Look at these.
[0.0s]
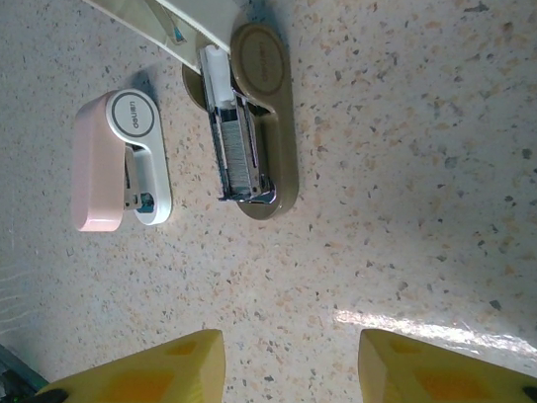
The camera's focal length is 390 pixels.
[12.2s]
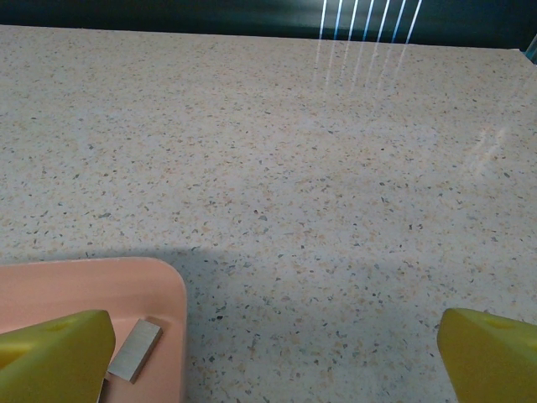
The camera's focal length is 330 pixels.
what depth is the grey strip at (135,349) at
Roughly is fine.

The grey strip at (135,349) sits about 6 inches away.

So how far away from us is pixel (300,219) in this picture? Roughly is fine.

The camera is 8 inches from pixel (300,219).

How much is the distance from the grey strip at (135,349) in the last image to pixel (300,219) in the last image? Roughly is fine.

I'd say 5 inches.

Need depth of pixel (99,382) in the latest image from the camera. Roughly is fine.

Roughly 3 inches.

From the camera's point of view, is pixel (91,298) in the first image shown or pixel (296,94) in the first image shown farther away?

It's pixel (91,298) in the first image shown.

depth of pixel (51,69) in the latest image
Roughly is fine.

Roughly 13 inches from the viewpoint.

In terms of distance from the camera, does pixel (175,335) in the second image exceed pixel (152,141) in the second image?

no

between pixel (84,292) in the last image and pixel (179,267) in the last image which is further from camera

It's pixel (179,267) in the last image.

